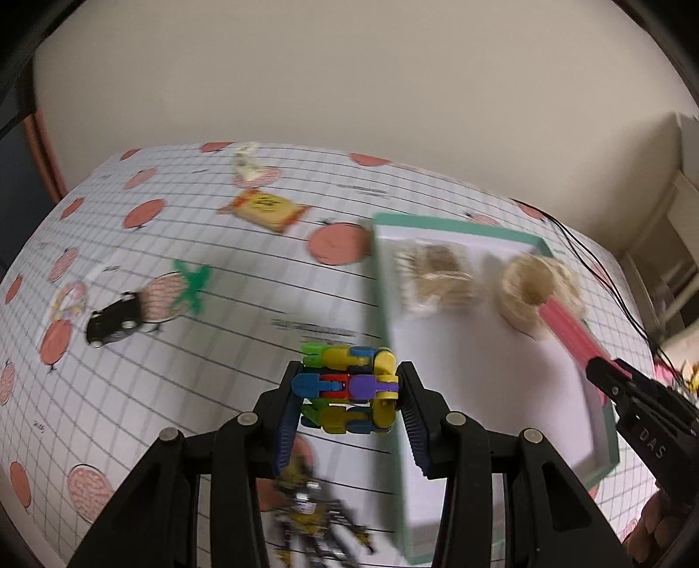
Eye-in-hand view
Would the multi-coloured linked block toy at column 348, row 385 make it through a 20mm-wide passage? No
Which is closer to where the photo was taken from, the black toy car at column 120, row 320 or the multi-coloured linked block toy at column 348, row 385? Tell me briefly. The multi-coloured linked block toy is closer.
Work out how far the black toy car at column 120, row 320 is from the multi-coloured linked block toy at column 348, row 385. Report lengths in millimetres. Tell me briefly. Around 211mm, point to point.
